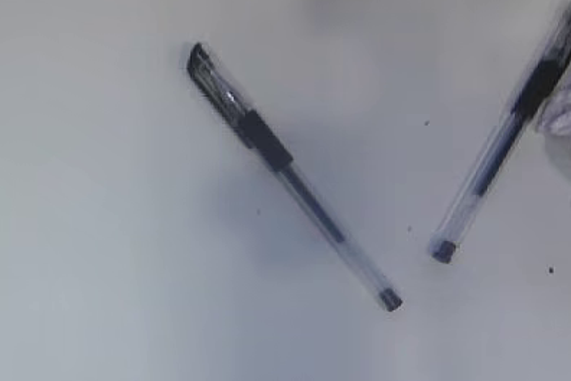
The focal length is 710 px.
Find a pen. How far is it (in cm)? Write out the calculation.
Location: (214, 84)
Opposite edges: (190, 54), (397, 308)
Span in the image = sqrt((397 - 190)^2 + (308 - 54)^2) = 328 px
True span: about 15.0 cm
Depth = focal length * true span / span in the image = 710 * 15.0 / 328 = 32.5 cm
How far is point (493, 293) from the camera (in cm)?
34.1
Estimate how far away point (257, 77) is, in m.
0.332
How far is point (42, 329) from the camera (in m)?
0.309
